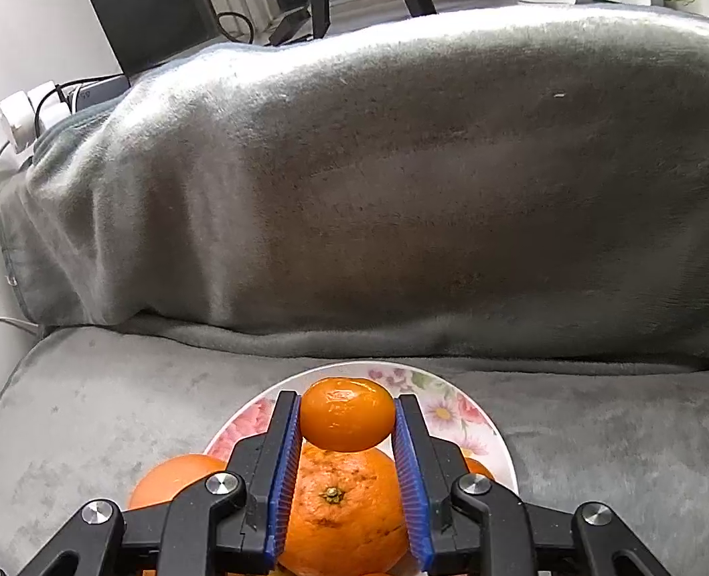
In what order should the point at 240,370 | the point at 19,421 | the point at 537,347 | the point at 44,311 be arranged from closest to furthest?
the point at 537,347 < the point at 240,370 < the point at 19,421 < the point at 44,311

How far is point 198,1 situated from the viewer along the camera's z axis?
755mm

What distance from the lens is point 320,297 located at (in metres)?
0.26

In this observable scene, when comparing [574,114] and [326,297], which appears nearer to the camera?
[574,114]

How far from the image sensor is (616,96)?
4.96 inches

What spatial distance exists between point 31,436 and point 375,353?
1.218ft

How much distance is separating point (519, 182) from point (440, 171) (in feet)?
0.12

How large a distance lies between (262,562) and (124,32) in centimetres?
91.1

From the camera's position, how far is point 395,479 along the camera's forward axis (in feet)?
0.55

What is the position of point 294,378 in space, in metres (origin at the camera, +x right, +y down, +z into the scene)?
(-0.036, 0.054, 0.245)

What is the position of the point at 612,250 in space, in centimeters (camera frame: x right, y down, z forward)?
(12.6, -1.9, 17.2)

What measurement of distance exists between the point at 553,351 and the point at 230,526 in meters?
0.22

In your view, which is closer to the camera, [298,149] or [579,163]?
[579,163]

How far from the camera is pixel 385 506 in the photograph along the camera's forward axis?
0.507 ft

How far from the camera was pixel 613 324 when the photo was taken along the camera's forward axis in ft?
0.66

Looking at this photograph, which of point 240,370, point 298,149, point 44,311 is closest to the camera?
point 298,149

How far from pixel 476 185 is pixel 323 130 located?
0.241 ft

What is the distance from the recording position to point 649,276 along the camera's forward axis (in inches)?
6.77

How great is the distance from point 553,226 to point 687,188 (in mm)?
70

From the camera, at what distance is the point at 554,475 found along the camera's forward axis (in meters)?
0.18

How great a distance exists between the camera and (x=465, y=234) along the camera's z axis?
196 mm

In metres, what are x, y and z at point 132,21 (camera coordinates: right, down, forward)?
(-0.449, -0.553, 0.627)

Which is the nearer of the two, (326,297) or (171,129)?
(171,129)
